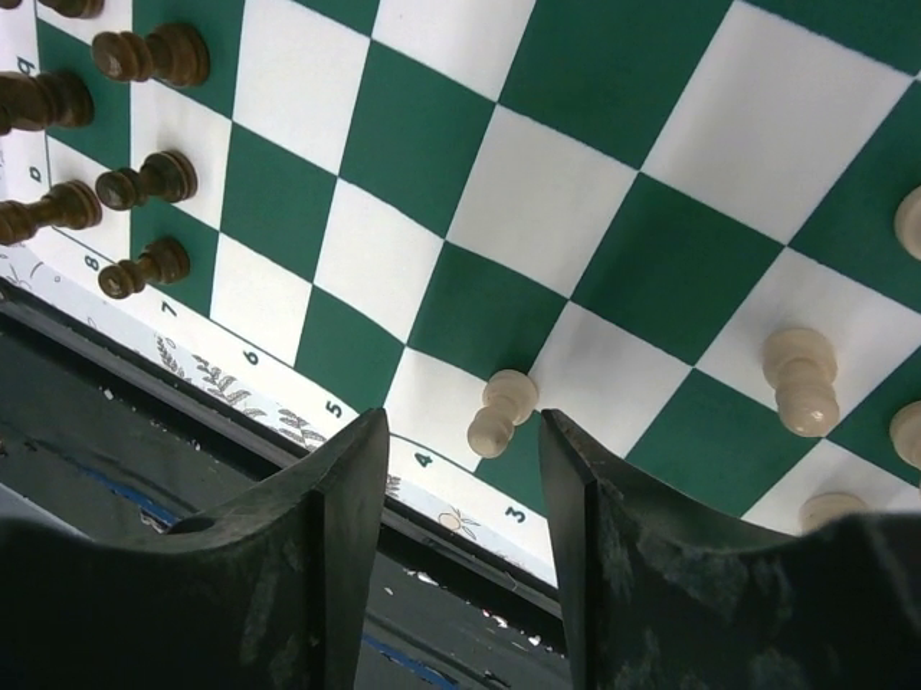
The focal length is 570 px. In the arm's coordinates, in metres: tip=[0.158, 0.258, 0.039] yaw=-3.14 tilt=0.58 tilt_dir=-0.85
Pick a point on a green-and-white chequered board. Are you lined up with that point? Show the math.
Green-and-white chequered board: at (586, 194)
Spot straight below the gripper: (471, 409)
Error right in the image ≈ 0.023 m
Error up in the image ≈ 0.057 m
Image right, in the arm's axes = (cos(yaw), sin(yaw)) = (cos(-3.14), sin(-3.14)) = (-1.000, -0.002)
Image up, in the arm's axes = (-sin(yaw), cos(yaw)) = (0.002, -1.000)
Move = error right · image right + error up · image up = 0.023 · (-1.000, -0.002) + 0.057 · (0.002, -1.000) = (-0.023, -0.057) m
Goal = tip + move = (0.158, 0.258) + (-0.023, -0.057) = (0.135, 0.201) m
Length of the move = √((-0.023)² + (-0.057)²) = 0.061 m
Lined up (within 0.02 m)? 0.061 ≥ 0.02, so no
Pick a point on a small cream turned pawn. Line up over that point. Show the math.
Small cream turned pawn: at (510, 396)
Spot straight below the gripper: (471, 409)
Error right in the image ≈ 0.007 m
Error up in the image ≈ 0.001 m
Image right, in the arm's axes = (cos(yaw), sin(yaw)) = (cos(-3.14), sin(-3.14)) = (-1.000, -0.002)
Image up, in the arm's axes = (-sin(yaw), cos(yaw)) = (0.002, -1.000)
Move = error right · image right + error up · image up = 0.007 · (-1.000, -0.002) + 0.001 · (0.002, -1.000) = (-0.007, -0.001) m
Goal = tip + move = (0.158, 0.258) + (-0.007, -0.001) = (0.151, 0.257) m
Length of the move = √((-0.007)² + (-0.001)²) = 0.007 m
Lined up to begin with (within 0.02 m)? 0.007 < 0.02, so yes
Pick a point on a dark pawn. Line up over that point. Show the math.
Dark pawn: at (170, 56)
Spot straight below the gripper: (471, 409)
Error right in the image ≈ -0.087 m
Error up in the image ≈ 0.089 m
Image right, in the arm's axes = (cos(yaw), sin(yaw)) = (cos(-3.14), sin(-3.14)) = (-1.000, -0.002)
Image up, in the arm's axes = (-sin(yaw), cos(yaw)) = (0.002, -1.000)
Move = error right · image right + error up · image up = -0.087 · (-1.000, -0.002) + 0.089 · (0.002, -1.000) = (0.087, -0.089) m
Goal = tip + move = (0.158, 0.258) + (0.087, -0.089) = (0.245, 0.169) m
Length of the move = √(0.087² + (-0.089)²) = 0.124 m
Lined up to begin with (within 0.02 m)? 0.124 ≥ 0.02, so no
